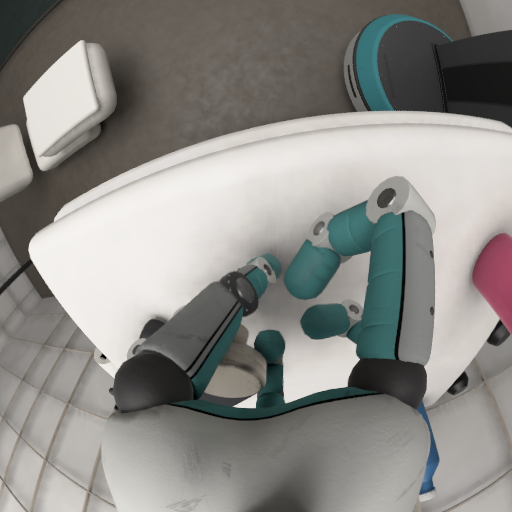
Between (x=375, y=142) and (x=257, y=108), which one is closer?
(x=375, y=142)

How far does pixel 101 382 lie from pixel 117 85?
1364 mm

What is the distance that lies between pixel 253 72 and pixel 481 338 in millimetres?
1091

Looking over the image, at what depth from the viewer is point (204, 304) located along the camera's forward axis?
66mm

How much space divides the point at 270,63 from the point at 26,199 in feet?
6.034

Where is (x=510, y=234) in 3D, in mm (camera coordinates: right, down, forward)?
(249, -21, 120)

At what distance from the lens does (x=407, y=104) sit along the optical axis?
544 millimetres

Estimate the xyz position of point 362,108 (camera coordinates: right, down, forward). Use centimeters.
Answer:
(40.9, -56.6, 67.8)

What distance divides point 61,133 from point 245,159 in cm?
96.2

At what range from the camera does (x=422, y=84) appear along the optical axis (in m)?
0.488

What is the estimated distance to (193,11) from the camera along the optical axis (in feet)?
1.805

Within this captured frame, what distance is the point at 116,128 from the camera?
33.51 inches

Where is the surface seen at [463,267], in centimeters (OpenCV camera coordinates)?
(18.5, 1.0, 14.3)

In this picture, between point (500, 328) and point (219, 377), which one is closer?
point (219, 377)

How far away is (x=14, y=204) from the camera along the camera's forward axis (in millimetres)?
1051

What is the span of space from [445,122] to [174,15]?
3.844 ft

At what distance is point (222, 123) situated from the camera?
2.819ft

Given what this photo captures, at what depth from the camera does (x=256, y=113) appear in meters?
0.832

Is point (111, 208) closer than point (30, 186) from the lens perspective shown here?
Yes

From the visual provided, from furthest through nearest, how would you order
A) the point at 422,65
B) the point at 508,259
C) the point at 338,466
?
1. the point at 422,65
2. the point at 508,259
3. the point at 338,466

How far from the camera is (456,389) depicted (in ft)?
0.965

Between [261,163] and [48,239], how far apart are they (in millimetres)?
203

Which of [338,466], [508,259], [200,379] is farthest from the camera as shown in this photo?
[508,259]
